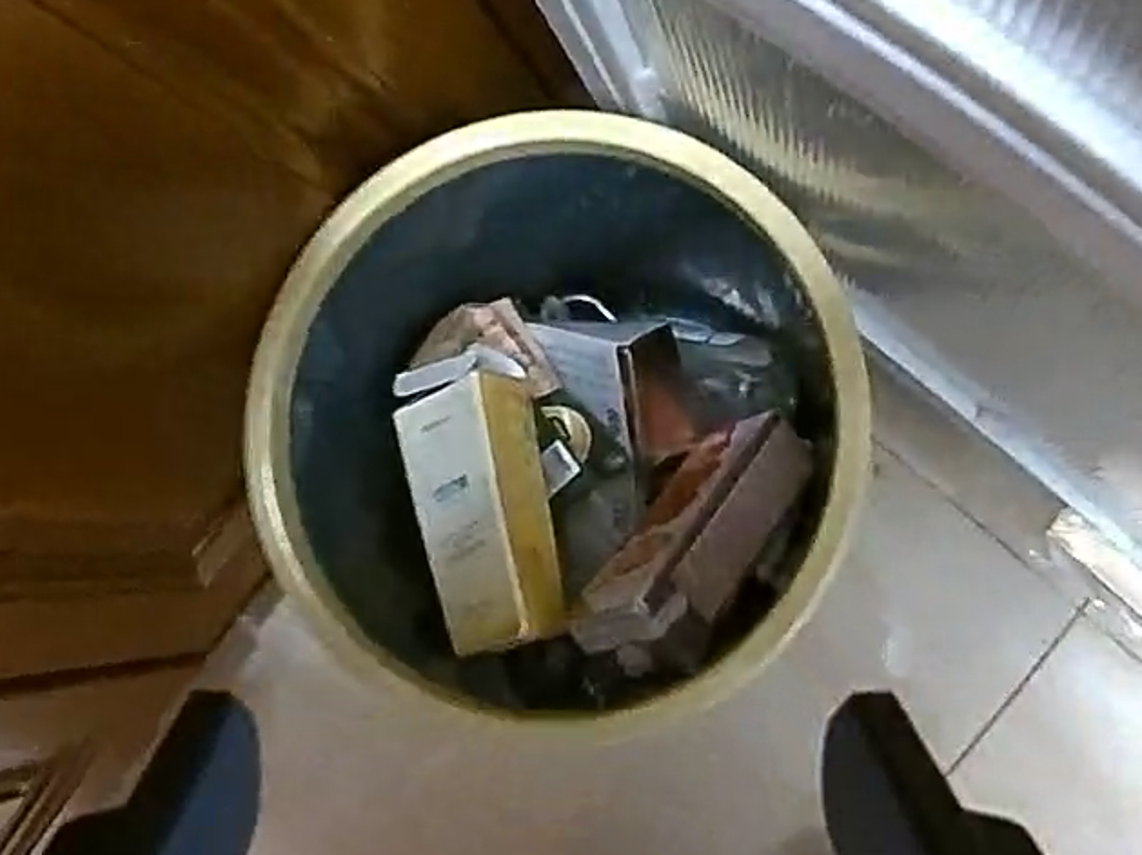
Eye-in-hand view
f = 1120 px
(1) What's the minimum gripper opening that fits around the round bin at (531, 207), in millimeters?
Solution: 228 mm.
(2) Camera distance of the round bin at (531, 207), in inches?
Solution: 17.8 in.
